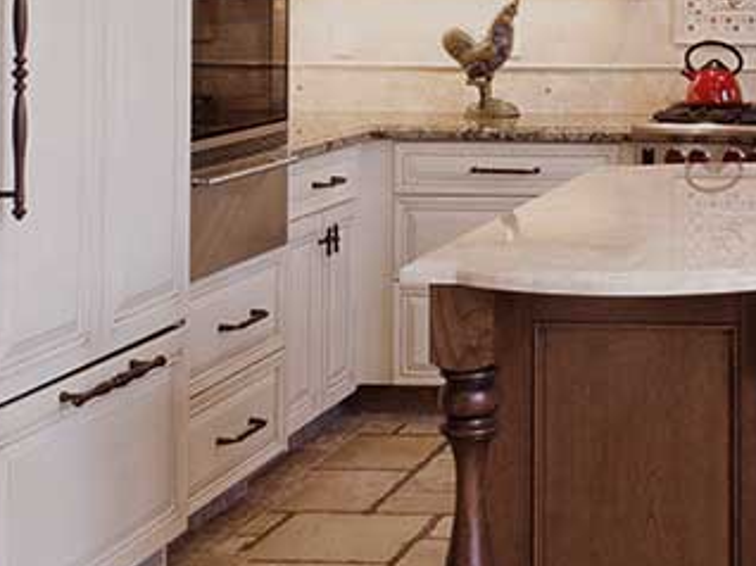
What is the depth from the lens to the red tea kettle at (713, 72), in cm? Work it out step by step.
Edge pixels: (713, 39), (713, 106)
Physical size across the view: about 21.9 cm
Size in the image = 106 - 39 = 67 px
Focal length: about 1870 px
Depth = focal length * physical size / size in the image = 1870 * 21.9 / 67 = 611.2 cm
